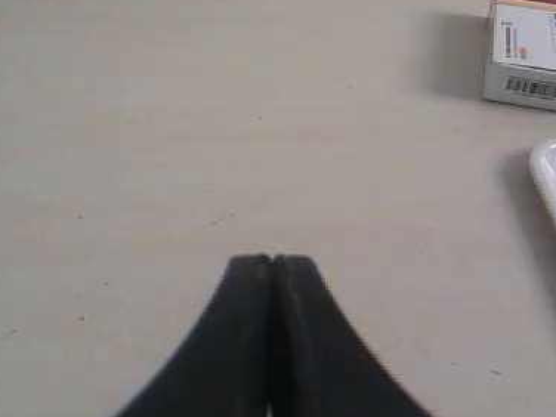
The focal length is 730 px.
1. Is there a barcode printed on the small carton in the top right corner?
Yes, there is.
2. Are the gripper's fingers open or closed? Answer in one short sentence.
The gripper is closed, with its fingertips together.
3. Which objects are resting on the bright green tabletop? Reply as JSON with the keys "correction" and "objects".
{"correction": "The tabletop is pale beige, not bright green.", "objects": ["small mostly white carton", "white object with a rounded edge, partly in view"]}
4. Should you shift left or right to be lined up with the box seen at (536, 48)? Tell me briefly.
right
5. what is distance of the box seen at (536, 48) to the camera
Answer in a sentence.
The camera is 0.470 m from the box seen at (536, 48).
